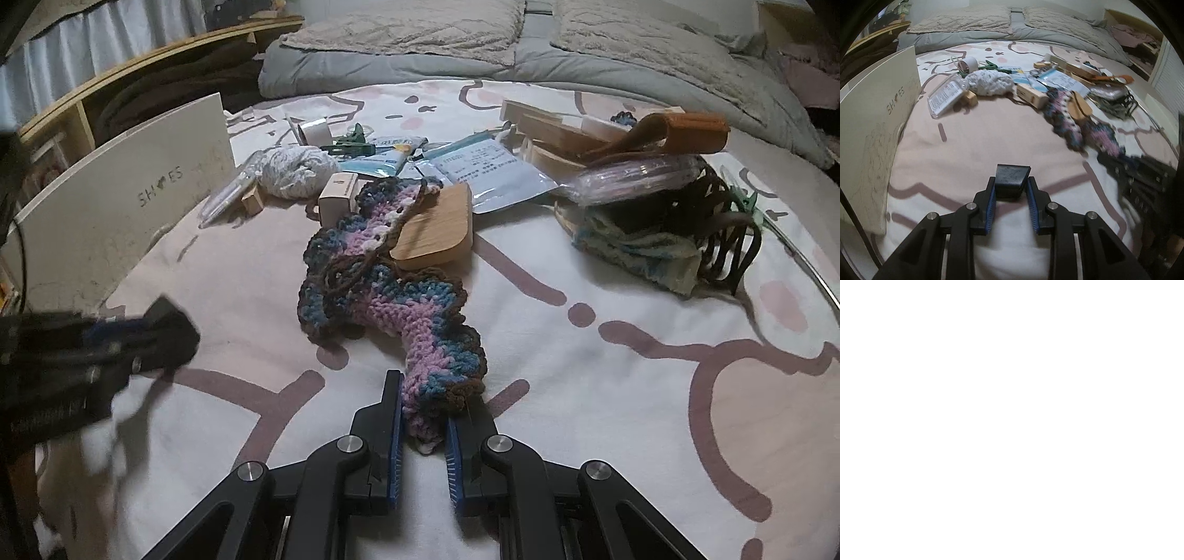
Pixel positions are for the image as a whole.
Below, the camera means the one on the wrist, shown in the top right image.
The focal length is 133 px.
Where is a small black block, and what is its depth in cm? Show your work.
Position in the image: (1012, 179)
Edges: (994, 181), (1026, 183)
Size in the image = sqrt((1026 - 994)^2 + (183 - 181)^2) = 32 px
True size ≈ 2.6 cm
Distance = focal length * true size / size in the image = 133 * 2.6 / 32 = 10.8 cm
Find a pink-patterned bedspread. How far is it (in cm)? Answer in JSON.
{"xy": [990, 138], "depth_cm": 15.3}
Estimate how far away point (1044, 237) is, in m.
0.09
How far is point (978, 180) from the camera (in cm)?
12.1
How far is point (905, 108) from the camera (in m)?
0.17
